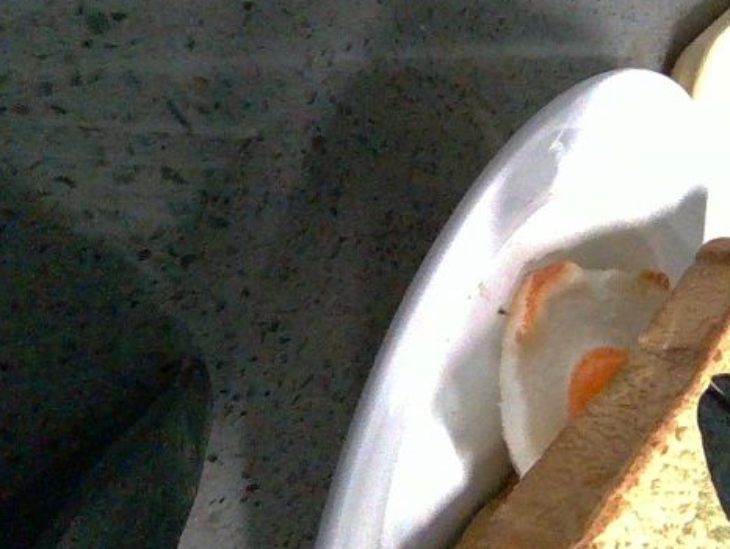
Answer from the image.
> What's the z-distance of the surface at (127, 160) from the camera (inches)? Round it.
The camera is 3 inches from the surface at (127, 160).
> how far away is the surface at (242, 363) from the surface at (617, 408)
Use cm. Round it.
Estimated: 9 centimeters.
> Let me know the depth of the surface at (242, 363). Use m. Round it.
Looks like 0.11 meters.
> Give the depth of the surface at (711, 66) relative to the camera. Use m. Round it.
Estimated at 0.24 meters.
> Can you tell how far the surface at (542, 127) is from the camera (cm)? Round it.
I'd estimate 11 centimeters.
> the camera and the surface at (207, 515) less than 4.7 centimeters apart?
no
